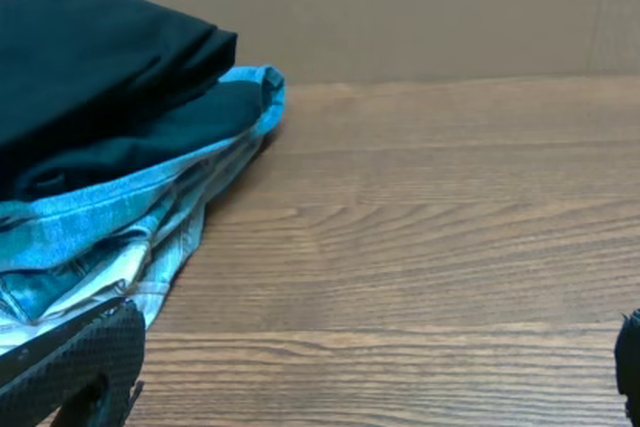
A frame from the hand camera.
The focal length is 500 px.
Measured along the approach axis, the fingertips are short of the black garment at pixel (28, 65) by 21.9 centimeters.
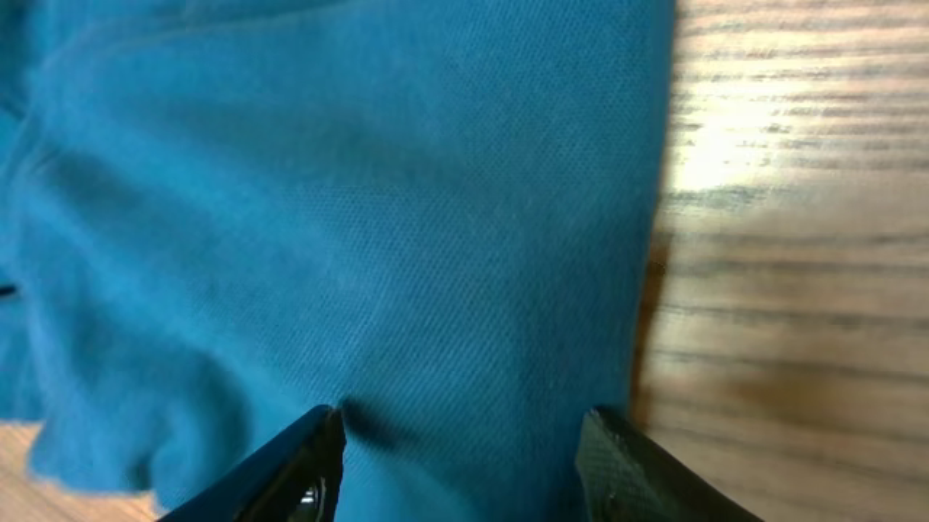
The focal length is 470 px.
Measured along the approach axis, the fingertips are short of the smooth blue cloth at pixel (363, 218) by 4.4 centimeters.
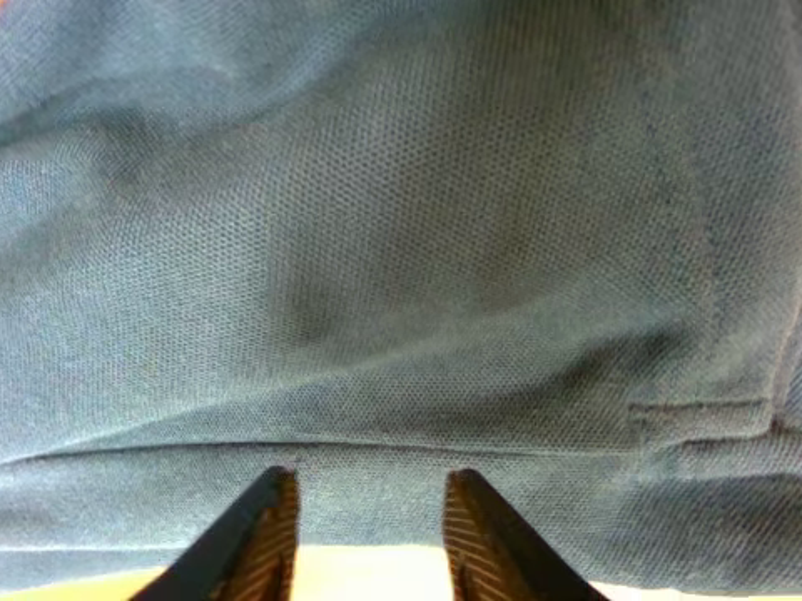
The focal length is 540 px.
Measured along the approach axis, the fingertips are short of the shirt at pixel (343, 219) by 4.0 centimeters.
